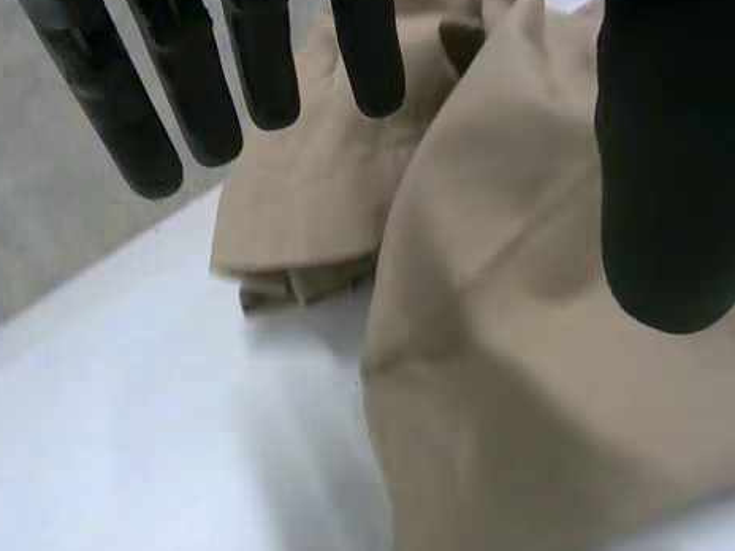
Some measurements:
**Question:** Find the distance between pixel (x=18, y=230) and pixel (x=141, y=201).
A) 21.6 cm
B) 13.3 cm
**Answer:** B)

**Question:** What distance is there between pixel (x=72, y=355) and pixel (x=45, y=295)?
A) 18.3 cm
B) 10.2 cm
**Answer:** A)

**Question:** the camera and pixel (x=86, y=330) more than 31 cm apart?
A) Yes
B) No
**Answer:** A)

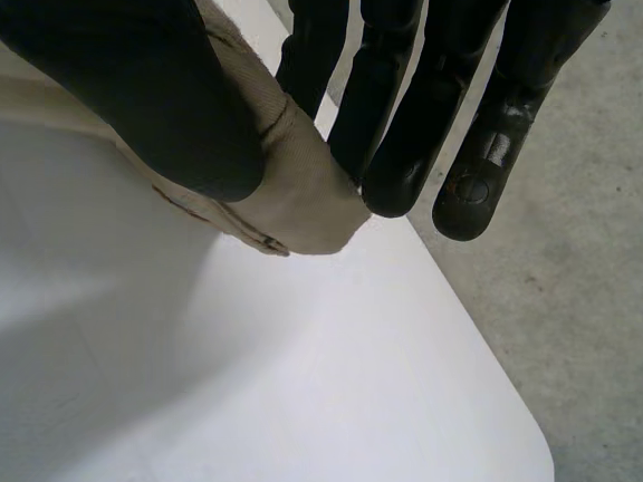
**Question:** Find the distance between pixel (x=449, y=258) and pixel (x=572, y=424).
A) 26.7 cm
B) 41.8 cm
**Answer:** A)

**Question:** What distance is there between pixel (x=568, y=215) and pixel (x=489, y=291)?
A) 14.5 cm
B) 4.2 cm
C) 7.8 cm
**Answer:** A)

**Question:** the camera and pixel (x=572, y=424) more than 90 cm apart?
A) No
B) Yes
**Answer:** A)

